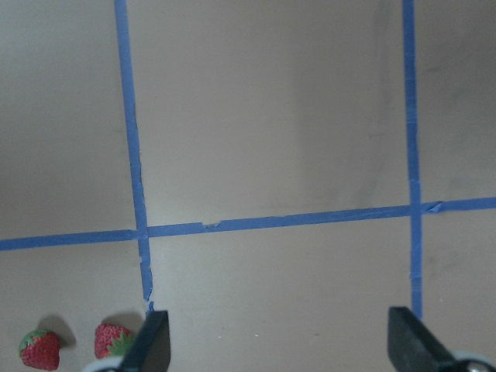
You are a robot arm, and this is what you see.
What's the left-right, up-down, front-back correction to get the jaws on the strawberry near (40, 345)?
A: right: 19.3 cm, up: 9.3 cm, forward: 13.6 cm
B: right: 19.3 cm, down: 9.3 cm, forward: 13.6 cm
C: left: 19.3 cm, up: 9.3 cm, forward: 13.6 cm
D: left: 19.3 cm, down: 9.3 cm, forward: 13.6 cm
D
